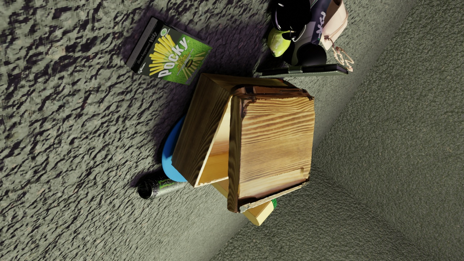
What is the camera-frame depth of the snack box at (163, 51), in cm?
53.5
